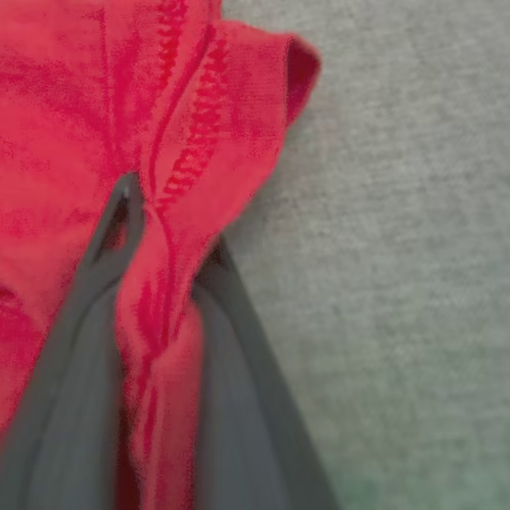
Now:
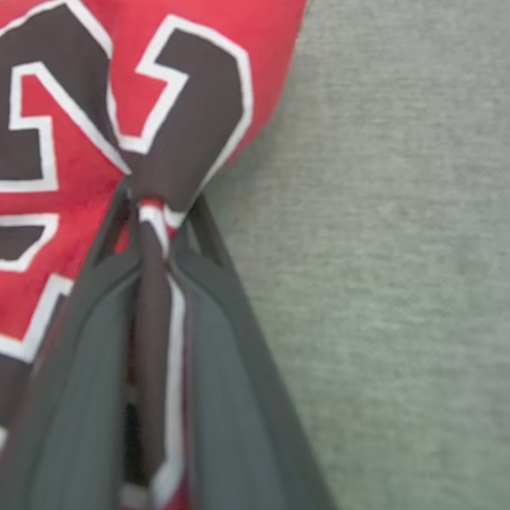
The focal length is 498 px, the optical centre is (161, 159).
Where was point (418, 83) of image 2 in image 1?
out of view
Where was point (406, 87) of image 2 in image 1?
out of view
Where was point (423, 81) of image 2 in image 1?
out of view
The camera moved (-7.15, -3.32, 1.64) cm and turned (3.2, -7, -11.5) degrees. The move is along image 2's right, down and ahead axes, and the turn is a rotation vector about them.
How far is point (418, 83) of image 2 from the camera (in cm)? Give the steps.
Same point in image 1: out of view, so can't triangulate
Depth ~ 12.8 cm
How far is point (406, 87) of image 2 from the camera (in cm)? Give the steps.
Same point in image 1: out of view, so can't triangulate
Depth ~ 12.8 cm
